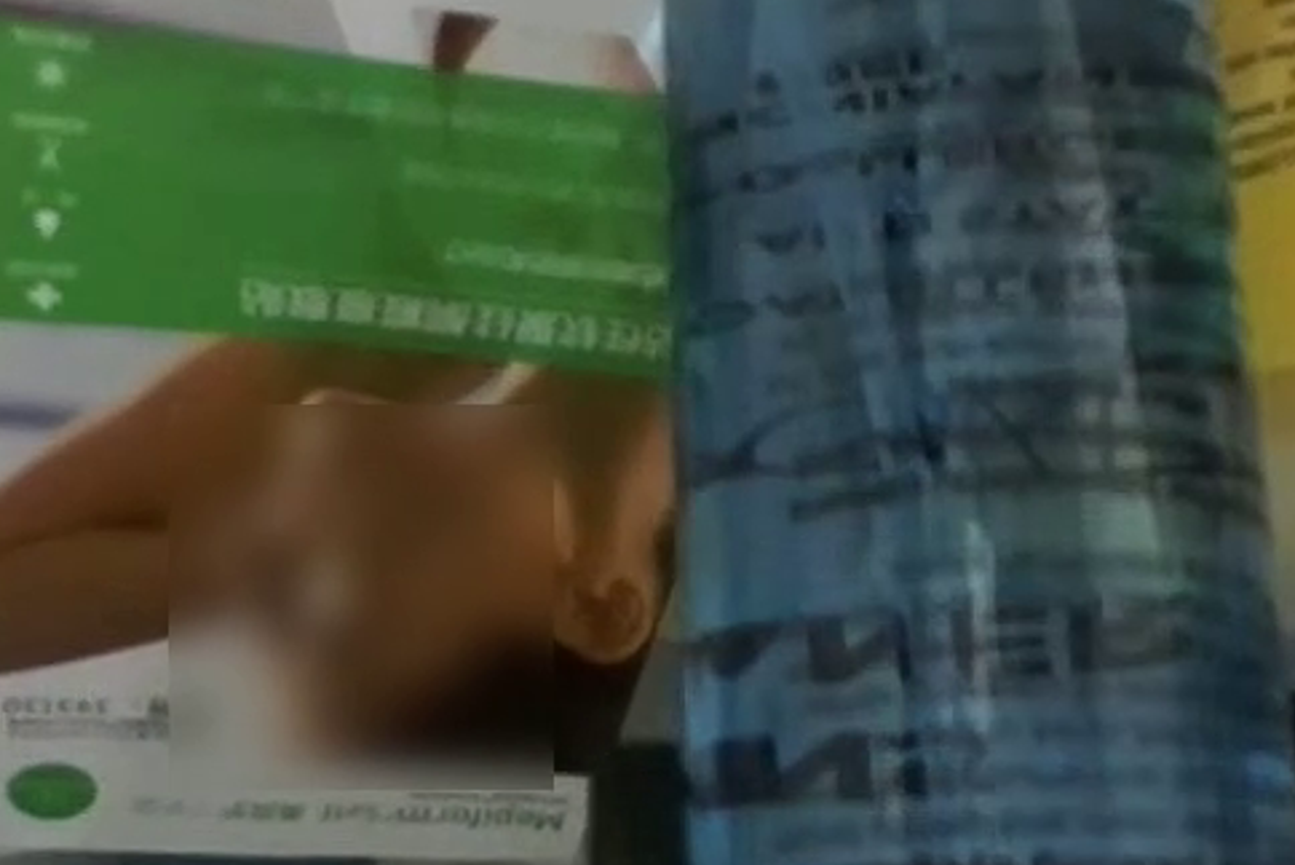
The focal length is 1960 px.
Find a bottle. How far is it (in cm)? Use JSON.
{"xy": [988, 732], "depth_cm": 13.2}
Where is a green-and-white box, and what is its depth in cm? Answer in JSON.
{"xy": [322, 451], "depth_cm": 24.9}
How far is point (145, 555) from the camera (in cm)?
25.7
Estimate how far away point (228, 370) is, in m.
0.238
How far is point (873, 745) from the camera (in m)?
0.133
